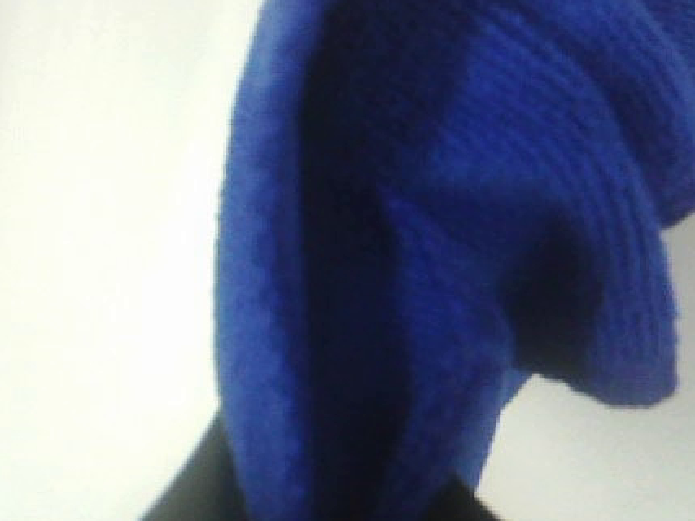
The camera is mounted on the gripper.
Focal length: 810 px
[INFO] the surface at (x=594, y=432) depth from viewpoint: 0.27 m
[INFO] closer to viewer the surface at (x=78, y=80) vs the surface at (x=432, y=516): the surface at (x=432, y=516)
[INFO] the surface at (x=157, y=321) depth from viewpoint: 0.33 m
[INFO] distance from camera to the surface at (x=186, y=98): 0.31 m
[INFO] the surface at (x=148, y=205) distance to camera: 0.33 m
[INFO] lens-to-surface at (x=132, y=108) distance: 0.32 m
